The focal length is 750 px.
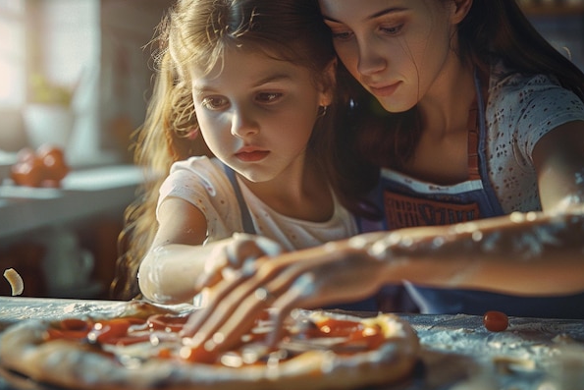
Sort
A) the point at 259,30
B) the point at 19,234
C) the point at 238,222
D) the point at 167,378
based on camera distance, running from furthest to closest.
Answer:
1. the point at 19,234
2. the point at 238,222
3. the point at 259,30
4. the point at 167,378

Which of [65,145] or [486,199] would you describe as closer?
[486,199]

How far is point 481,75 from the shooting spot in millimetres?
1030

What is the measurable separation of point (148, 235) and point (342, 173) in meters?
0.31

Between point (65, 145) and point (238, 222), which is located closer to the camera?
point (238, 222)

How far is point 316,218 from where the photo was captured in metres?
1.12

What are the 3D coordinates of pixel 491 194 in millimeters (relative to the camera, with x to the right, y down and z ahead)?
(271, -1, 1021)

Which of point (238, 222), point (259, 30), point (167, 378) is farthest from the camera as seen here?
point (238, 222)

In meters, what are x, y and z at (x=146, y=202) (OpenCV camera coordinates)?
(-0.22, 0.01, 1.16)

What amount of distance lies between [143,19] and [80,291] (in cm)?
87

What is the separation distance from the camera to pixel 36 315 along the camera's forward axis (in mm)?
909

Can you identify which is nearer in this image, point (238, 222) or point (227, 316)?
point (227, 316)

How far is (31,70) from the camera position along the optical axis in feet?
7.91

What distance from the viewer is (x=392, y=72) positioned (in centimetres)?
92

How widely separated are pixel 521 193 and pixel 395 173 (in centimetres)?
19

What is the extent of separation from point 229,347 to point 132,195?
160 centimetres

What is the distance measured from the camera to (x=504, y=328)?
0.81 meters

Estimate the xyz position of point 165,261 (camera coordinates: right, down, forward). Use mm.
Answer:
(-146, 77, 867)

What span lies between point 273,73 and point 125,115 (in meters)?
1.80

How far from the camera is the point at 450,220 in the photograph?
1.06m

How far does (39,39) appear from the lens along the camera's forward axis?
2418 mm

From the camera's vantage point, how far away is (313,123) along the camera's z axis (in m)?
1.02

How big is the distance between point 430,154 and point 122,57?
167 centimetres
